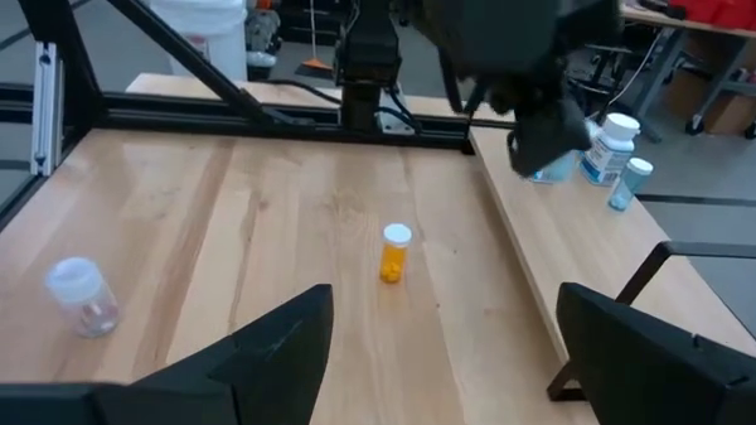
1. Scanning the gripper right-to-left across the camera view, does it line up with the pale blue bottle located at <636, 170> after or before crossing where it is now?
before
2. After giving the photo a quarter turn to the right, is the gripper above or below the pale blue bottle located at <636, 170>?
above
